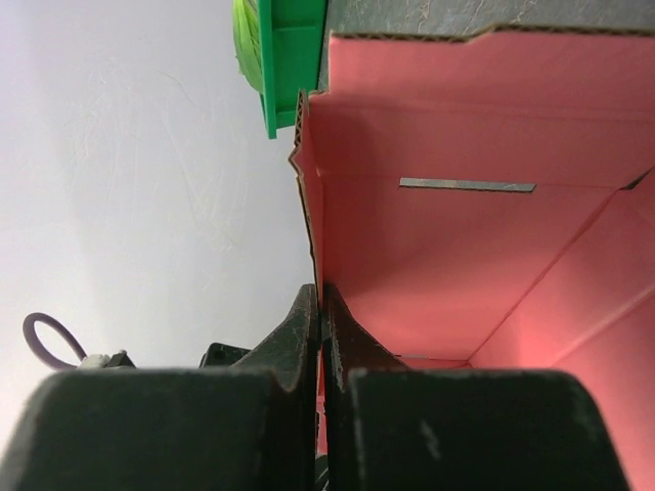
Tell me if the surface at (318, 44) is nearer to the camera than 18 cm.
nope
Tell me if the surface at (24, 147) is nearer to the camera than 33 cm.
nope
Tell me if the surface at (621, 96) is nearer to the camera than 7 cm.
nope
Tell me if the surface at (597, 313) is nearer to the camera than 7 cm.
nope
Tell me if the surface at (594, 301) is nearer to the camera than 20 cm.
yep
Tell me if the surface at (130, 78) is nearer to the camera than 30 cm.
nope
